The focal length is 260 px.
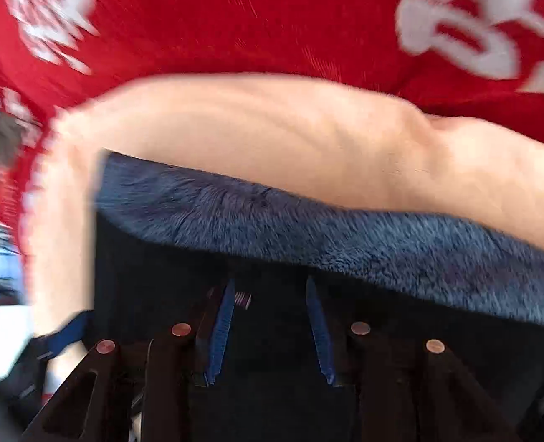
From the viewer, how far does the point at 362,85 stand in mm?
122

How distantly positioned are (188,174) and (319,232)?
8.4 centimetres

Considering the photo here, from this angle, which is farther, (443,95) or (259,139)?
(259,139)

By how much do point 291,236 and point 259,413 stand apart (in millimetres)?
89

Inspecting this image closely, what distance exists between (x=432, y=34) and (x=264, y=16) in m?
0.088

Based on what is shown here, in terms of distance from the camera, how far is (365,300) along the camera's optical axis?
0.102 meters

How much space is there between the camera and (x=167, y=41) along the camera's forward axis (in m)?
0.143

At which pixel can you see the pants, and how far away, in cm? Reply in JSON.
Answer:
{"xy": [274, 411], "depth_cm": 9.9}

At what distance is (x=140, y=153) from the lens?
7.55 inches

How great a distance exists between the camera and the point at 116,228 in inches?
6.17

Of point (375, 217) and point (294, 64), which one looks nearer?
point (375, 217)

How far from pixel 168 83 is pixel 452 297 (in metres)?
0.244

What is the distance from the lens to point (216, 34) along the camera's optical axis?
5.11 inches

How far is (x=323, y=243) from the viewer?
0.361 feet

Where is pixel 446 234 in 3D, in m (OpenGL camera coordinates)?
(0.073, -0.006, -0.089)

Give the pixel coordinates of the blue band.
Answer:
(316, 232)

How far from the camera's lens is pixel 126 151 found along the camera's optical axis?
0.200m

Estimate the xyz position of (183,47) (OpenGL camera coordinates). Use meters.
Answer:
(-0.064, 0.125, -0.148)

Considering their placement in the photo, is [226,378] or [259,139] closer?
[226,378]
